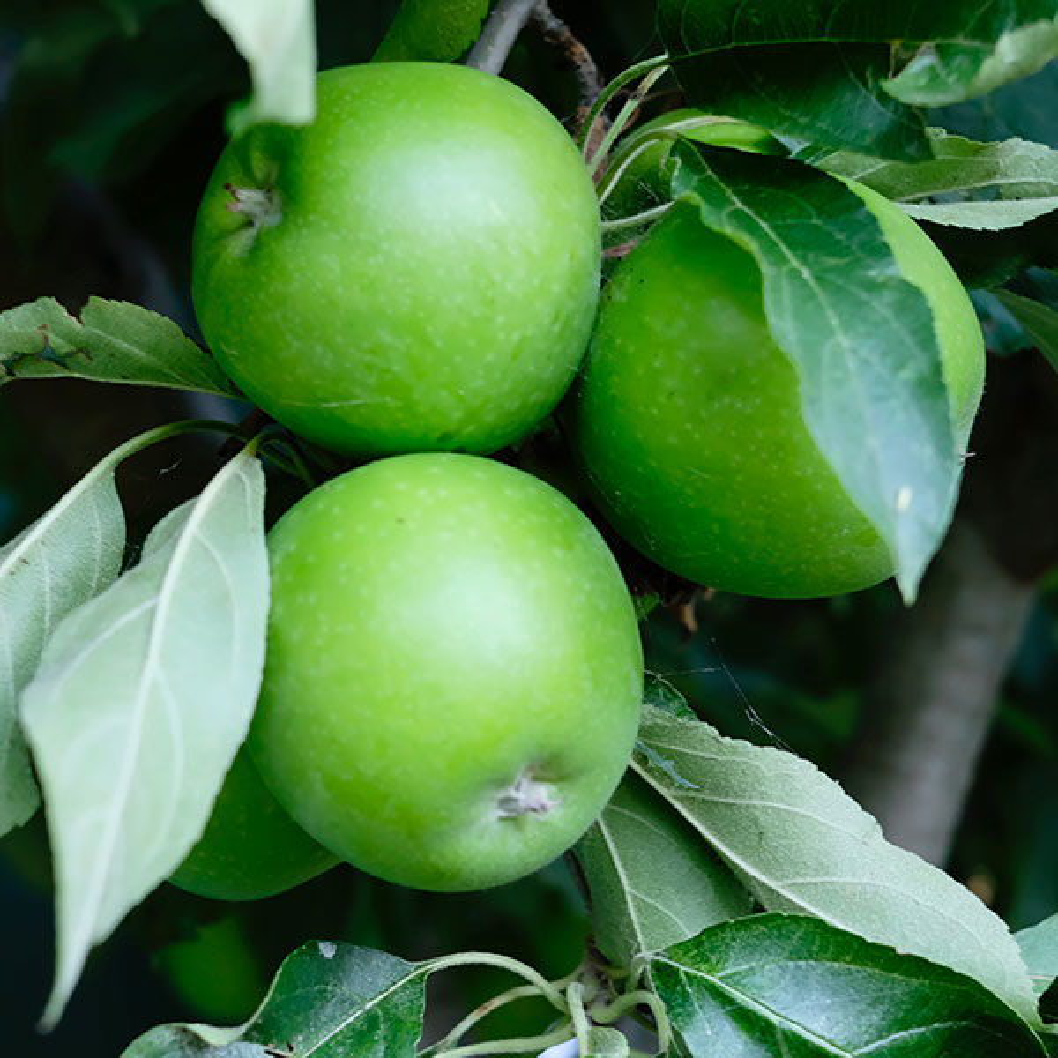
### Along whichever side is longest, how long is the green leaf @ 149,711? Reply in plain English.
9.2cm.

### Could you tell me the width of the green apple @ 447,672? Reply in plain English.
Best guess: 6.9cm.

